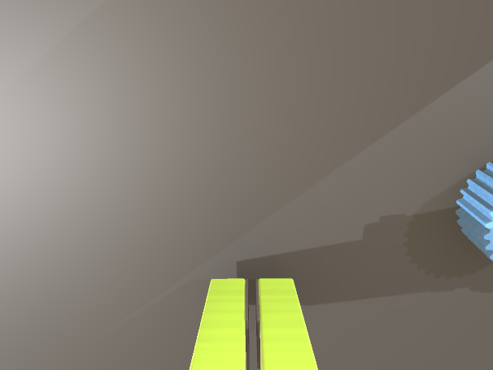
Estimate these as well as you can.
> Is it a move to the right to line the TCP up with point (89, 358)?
no
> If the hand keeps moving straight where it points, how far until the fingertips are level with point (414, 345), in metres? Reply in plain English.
To be level with point (414, 345), the gripper must still advance 0.007 m.
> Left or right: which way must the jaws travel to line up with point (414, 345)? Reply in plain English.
With respect to the fingers, point (414, 345) is located on the right.
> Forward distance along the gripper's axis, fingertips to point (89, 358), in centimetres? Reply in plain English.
The gripper's remaining advance to be level with point (89, 358) is 0.9 cm.
